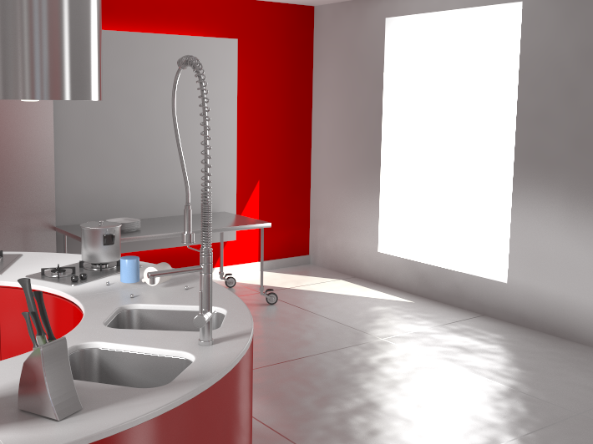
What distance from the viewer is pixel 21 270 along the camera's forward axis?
10.8 ft

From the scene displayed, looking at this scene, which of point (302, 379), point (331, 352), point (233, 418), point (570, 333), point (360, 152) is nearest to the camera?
point (233, 418)

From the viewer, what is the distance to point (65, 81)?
304cm

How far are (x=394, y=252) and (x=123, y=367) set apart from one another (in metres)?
4.72

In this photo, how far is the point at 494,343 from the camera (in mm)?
5290

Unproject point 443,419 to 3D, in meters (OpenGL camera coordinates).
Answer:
(0.77, -1.04, -4.01)

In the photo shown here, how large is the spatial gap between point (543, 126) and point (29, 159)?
12.3ft

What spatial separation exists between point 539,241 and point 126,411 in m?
4.28

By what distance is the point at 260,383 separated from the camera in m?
4.41

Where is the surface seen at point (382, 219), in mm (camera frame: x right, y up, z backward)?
(788, 29, -6850)

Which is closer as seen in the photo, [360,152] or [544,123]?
[544,123]

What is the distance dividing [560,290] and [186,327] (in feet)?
11.4

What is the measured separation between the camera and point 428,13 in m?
6.21

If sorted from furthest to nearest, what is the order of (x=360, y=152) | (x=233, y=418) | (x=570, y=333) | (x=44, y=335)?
(x=360, y=152), (x=570, y=333), (x=233, y=418), (x=44, y=335)

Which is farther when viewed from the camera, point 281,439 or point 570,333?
point 570,333

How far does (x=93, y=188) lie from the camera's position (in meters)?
5.82

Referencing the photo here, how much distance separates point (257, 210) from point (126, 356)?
16.0ft

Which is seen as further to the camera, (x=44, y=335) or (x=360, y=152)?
(x=360, y=152)

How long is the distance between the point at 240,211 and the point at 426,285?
73.7 inches

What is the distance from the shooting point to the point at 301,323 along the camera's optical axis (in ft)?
18.5

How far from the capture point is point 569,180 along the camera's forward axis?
528 centimetres

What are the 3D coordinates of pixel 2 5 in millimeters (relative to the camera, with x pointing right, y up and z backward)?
(-1185, 873, -2889)

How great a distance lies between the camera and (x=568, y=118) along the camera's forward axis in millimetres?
5243
